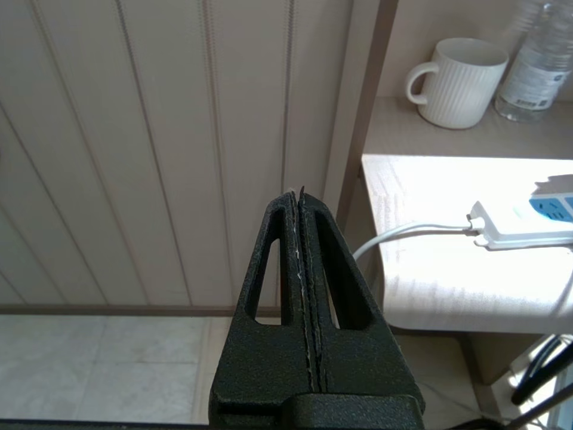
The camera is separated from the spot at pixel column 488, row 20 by 54.0 cm.
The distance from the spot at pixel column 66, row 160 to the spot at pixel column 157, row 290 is 44.3 cm.
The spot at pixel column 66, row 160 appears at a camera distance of 70.5 cm.
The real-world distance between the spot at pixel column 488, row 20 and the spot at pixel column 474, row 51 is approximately 4.3 cm.
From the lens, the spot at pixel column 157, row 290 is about 102.0 cm away.
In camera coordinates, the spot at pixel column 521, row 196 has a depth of 46.6 cm.
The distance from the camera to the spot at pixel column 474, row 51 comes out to 54.4 cm.
